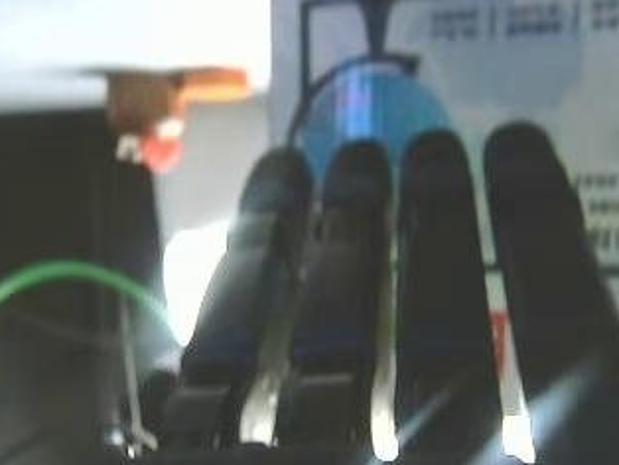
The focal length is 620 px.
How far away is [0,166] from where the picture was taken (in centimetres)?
83.7

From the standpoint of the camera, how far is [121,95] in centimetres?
52.2

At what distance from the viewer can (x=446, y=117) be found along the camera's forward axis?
0.790 feet

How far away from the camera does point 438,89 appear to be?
0.241 meters

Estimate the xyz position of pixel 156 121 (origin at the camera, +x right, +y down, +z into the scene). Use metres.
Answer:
(-0.132, -0.095, 0.529)

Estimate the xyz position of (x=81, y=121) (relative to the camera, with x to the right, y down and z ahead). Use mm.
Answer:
(-299, -146, 796)

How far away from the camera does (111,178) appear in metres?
0.792

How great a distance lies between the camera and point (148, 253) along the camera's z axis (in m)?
0.793

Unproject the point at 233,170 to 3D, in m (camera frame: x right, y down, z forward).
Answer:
(-0.091, -0.073, 0.736)

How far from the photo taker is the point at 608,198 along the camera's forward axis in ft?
0.758

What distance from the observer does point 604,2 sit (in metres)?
0.227

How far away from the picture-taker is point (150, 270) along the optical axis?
2.608 feet
